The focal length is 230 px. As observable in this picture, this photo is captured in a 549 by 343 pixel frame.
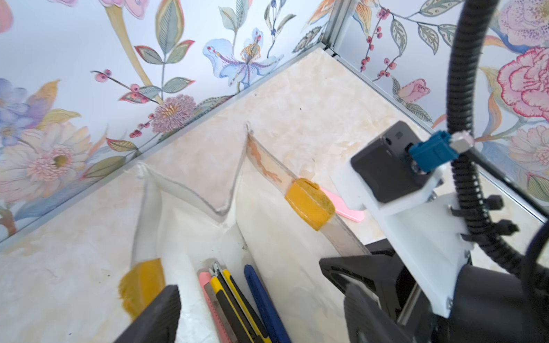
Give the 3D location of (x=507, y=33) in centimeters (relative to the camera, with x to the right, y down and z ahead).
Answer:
(40.4, -22.6, 42.3)

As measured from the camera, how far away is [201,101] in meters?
0.451

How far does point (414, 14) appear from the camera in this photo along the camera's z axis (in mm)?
499

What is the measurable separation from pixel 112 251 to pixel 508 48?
0.735 metres

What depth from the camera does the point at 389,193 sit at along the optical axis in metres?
0.132

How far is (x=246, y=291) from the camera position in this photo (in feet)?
1.125

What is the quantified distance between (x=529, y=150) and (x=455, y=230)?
0.550m

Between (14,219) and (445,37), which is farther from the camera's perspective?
(445,37)

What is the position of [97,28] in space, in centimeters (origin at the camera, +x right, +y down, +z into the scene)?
(-19.7, -14.9, 24.6)

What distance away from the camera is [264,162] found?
0.671 ft

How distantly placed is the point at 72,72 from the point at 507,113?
72.9 centimetres

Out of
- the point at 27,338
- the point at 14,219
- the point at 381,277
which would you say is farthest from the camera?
the point at 14,219

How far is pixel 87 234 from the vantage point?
34.0 centimetres

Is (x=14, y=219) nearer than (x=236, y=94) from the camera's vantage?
Yes

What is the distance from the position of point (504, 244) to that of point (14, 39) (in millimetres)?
394

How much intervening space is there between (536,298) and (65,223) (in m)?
0.495

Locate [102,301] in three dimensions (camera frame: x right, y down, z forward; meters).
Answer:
(-0.236, 0.167, 0.310)

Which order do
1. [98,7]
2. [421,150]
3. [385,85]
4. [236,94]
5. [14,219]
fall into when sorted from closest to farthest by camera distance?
[421,150] < [98,7] < [14,219] < [236,94] < [385,85]

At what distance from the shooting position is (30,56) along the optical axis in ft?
0.720

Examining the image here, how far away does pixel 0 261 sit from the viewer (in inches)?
12.15

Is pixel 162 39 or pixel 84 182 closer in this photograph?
pixel 162 39

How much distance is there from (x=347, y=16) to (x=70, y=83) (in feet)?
1.967

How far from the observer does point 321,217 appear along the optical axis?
0.637ft
